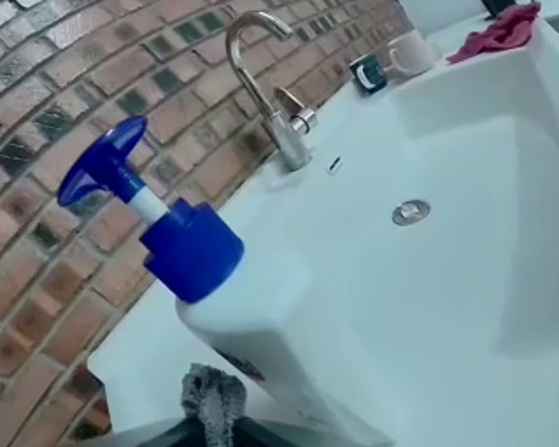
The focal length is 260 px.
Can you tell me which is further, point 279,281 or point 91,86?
point 91,86

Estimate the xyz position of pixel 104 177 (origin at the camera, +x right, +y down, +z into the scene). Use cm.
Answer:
(-5.0, -1.6, 6.8)

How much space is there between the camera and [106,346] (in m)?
0.30

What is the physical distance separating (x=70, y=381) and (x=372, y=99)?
0.85 meters

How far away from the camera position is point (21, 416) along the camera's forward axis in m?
0.21

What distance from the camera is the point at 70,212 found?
1.029ft

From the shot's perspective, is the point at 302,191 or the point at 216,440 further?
the point at 302,191

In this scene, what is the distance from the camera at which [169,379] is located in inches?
9.85

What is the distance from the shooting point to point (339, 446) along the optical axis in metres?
0.07

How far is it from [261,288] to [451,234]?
408mm

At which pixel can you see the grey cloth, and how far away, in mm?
[212,407], 85 mm

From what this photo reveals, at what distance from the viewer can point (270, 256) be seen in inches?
3.09

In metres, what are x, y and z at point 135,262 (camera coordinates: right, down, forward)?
(-0.220, 0.053, 0.366)

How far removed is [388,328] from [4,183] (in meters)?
0.56

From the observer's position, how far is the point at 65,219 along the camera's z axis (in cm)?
30.7

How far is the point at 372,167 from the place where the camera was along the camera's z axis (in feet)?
1.71

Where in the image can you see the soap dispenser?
(253, 319)

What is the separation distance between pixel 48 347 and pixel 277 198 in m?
0.43
